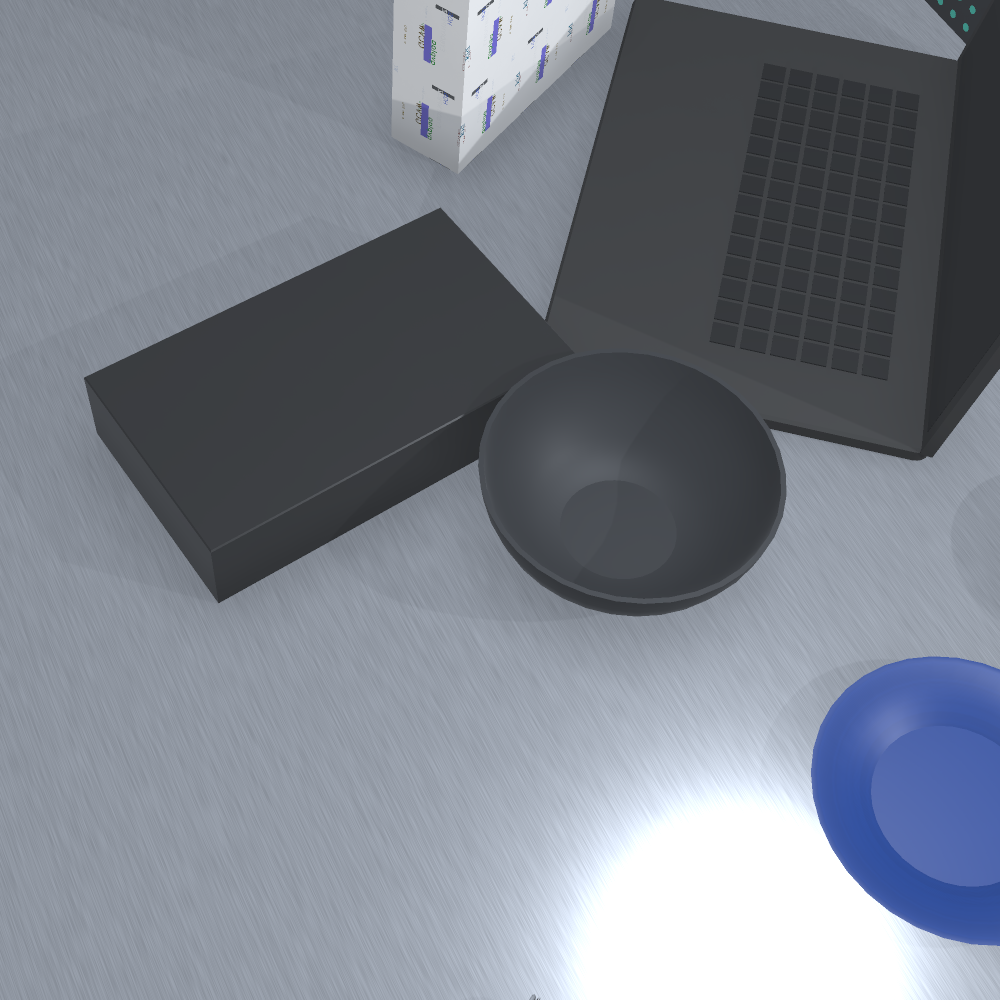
Question: What's the distance from my viewpoint to the box at (320,399)? (in inches)
Answer: 34.9

Question: Let me know the depth of the spot at pixel (92,410). (in inches)
Answer: 35.8

Question: From this vantage point, how far off is the laptop at (797,222)? (in inches)
Answer: 41.2

Question: Quick one: depth of the bowl at (631,481)? (in inches)
Answer: 36.7

Question: From where this photo was taken, how far away is the spot at pixel (125,179)? (in inches)
Answer: 41.0

